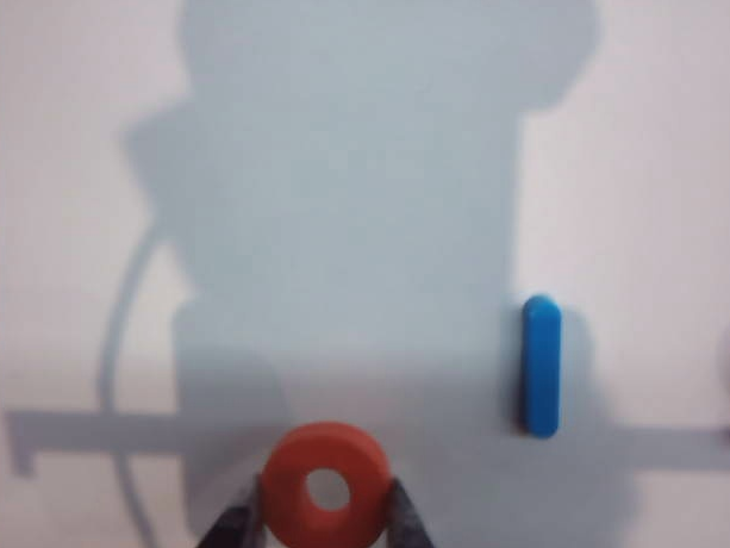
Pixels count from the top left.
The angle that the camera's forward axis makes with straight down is 12°.
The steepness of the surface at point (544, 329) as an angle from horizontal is 5°.
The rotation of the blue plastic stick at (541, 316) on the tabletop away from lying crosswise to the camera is 87°.
